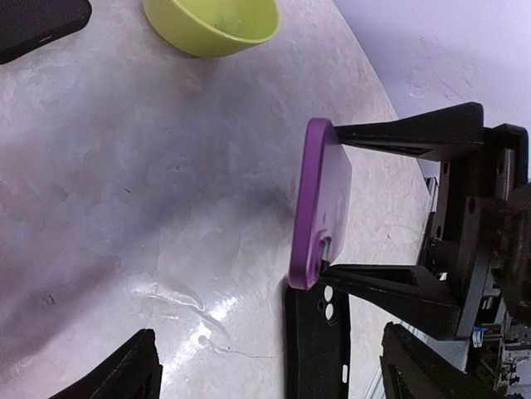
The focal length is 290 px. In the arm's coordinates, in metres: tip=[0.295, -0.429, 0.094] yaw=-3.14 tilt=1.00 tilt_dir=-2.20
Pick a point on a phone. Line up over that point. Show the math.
Phone: pixel (54, 16)
Spot straight below the gripper: (171, 320)
Gap right in the image ≈ -0.110 m
Gap up in the image ≈ 0.164 m
Image right, in the arm's axes = (cos(yaw), sin(yaw)) = (cos(-3.14), sin(-3.14)) = (-1.000, -0.002)
Image up, in the arm's axes = (-sin(yaw), cos(yaw)) = (0.002, -1.000)
Move = gap right × image right + gap up × image up = -0.110 × (-1.000, -0.002) + 0.164 × (0.002, -1.000) = (0.110, -0.164) m
New position = tip + move = (0.295, -0.429) + (0.110, -0.164) = (0.405, -0.593) m
Length of the move = √(0.110² + (-0.164)²) = 0.197 m
Lined up to begin with (within 0.02 m)? 0.197 ≥ 0.02, so no
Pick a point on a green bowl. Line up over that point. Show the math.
Green bowl: pixel (203, 28)
Spot straight below the gripper: (171, 320)
Gap right in the image ≈ -0.019 m (measured in the arm's xy plane; from this camera angle, the point appears right of the landing spot)
Gap up in the image ≈ 0.163 m
Image right, in the arm's axes = (cos(yaw), sin(yaw)) = (cos(-3.14), sin(-3.14)) = (-1.000, -0.002)
Image up, in the arm's axes = (-sin(yaw), cos(yaw)) = (0.002, -1.000)
Move = gap right × image right + gap up × image up = -0.019 × (-1.000, -0.002) + 0.163 × (0.002, -1.000) = (0.019, -0.163) m
New position = tip + move = (0.295, -0.429) + (0.019, -0.163) = (0.314, -0.592) m
Length of the move = √(0.019² + (-0.163)²) = 0.164 m
Lined up to begin with (within 0.02 m)? 0.164 ≥ 0.02, so no
